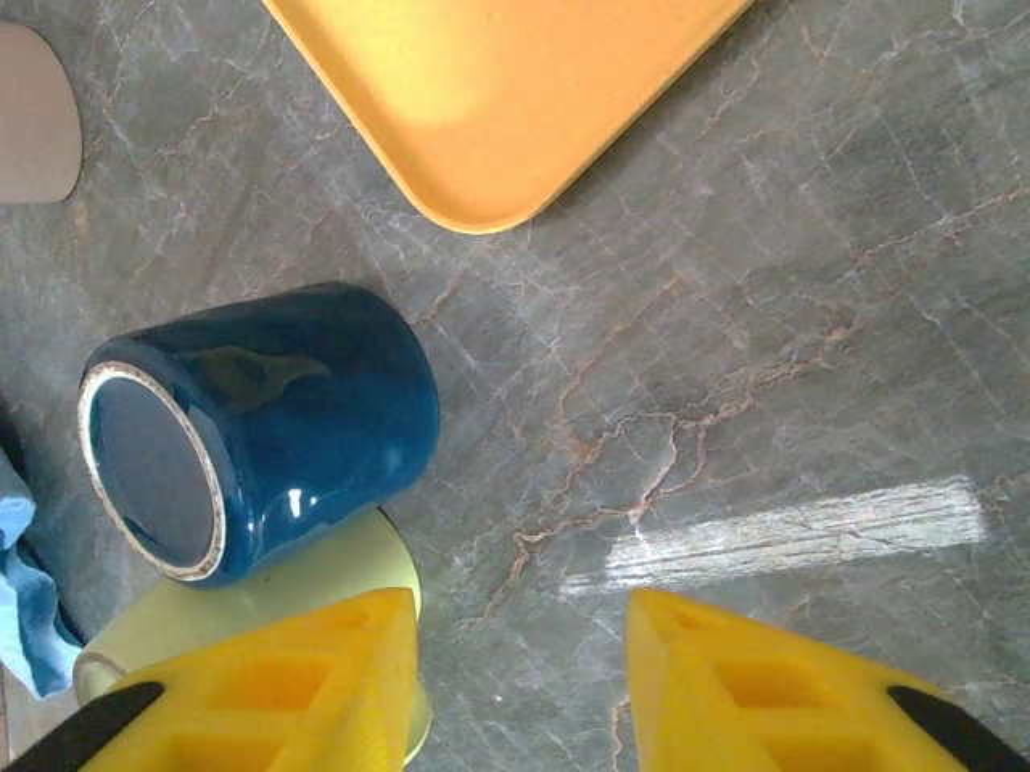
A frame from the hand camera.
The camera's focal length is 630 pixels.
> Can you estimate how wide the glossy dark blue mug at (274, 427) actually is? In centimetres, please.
about 7.6 cm
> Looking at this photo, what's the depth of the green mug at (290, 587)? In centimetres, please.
about 22.4 cm
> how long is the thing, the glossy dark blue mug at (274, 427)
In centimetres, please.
about 11.4 cm
